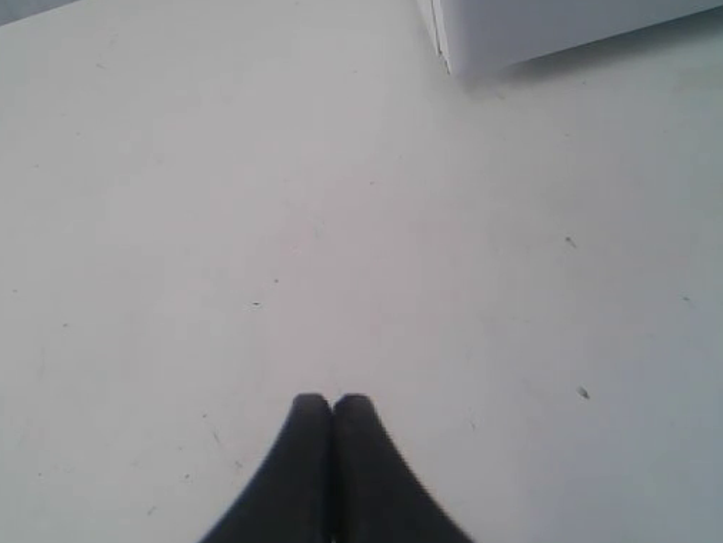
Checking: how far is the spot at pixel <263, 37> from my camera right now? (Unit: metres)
0.541 m.
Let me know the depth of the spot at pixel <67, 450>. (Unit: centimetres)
30.5 cm.
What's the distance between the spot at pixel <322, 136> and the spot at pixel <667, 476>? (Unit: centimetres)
28.0 cm.
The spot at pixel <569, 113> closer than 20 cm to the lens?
No.
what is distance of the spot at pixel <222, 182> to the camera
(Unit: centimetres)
43.0 cm.
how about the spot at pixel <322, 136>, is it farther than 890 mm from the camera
No.
